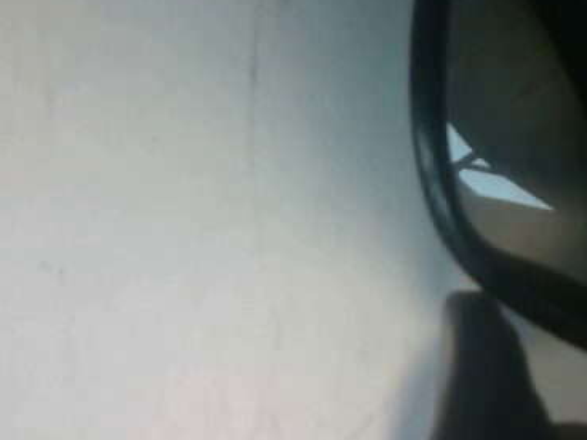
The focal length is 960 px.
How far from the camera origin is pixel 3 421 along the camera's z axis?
0.444 ft

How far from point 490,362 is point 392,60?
0.041 m

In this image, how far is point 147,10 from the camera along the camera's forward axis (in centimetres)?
11.5

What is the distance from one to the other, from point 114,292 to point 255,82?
0.034m

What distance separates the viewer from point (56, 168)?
4.80 inches

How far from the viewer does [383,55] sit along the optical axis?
11.8 cm

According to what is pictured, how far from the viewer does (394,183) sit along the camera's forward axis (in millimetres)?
124

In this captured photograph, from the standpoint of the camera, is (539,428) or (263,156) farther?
(263,156)

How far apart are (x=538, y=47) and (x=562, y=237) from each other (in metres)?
0.025

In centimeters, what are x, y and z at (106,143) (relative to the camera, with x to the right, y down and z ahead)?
(-2.4, -1.0, 12.1)

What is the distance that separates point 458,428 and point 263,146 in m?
0.049

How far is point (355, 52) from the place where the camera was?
117 millimetres

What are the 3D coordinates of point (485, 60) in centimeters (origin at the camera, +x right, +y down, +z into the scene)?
(2.4, -2.0, 11.7)

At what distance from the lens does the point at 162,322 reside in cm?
13.0

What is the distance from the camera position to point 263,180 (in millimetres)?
123

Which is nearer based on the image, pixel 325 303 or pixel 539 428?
pixel 539 428

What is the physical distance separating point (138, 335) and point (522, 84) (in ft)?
0.198

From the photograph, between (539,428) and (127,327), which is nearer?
(539,428)

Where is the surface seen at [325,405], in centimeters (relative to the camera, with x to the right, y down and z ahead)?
(0.4, 2.6, 13.6)

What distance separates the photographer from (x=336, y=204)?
12.5 centimetres
